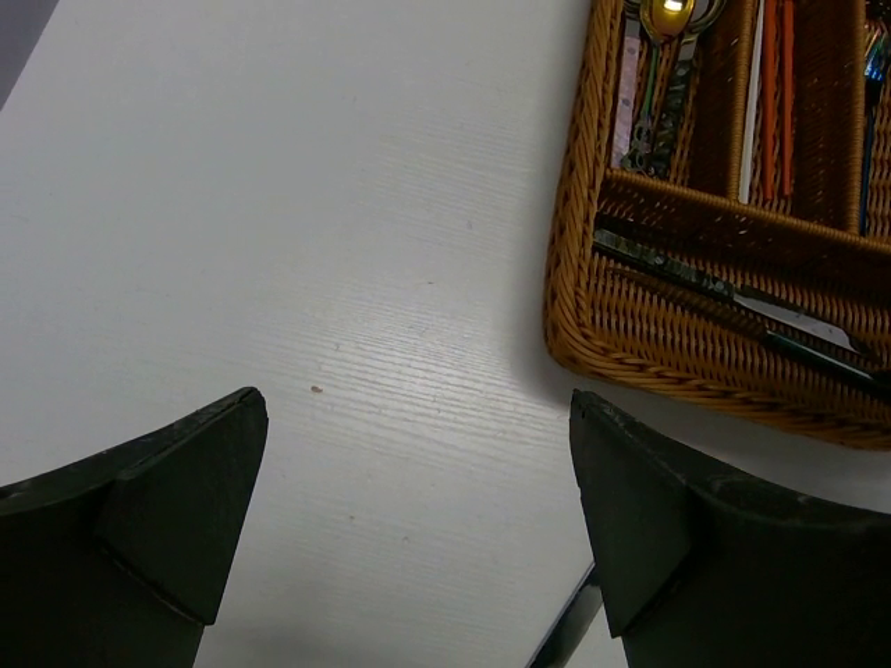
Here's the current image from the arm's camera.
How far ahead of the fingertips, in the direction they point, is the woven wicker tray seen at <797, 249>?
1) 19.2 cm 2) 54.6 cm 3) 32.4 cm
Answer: 1
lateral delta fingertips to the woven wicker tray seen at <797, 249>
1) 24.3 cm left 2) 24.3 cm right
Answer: 2
